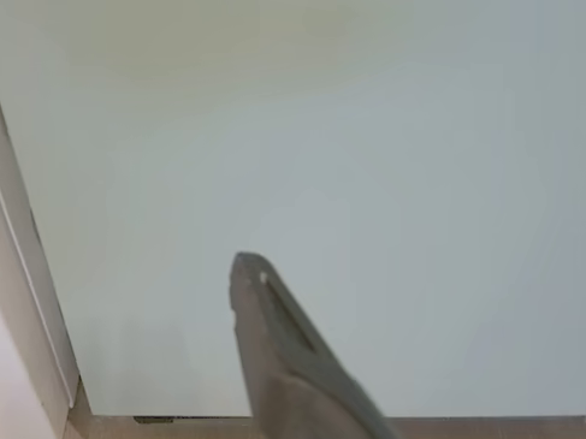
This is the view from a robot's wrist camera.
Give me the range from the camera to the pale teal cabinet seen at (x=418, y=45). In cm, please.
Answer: about 25.4 centimeters
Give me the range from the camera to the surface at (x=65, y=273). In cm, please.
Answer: about 31.6 centimeters
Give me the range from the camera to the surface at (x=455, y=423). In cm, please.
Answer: about 56.6 centimeters
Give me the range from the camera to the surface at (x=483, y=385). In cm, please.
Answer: about 44.5 centimeters
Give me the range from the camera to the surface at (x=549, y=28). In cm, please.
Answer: about 26.1 centimeters
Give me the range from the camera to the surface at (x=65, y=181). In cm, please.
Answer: about 27.1 centimeters
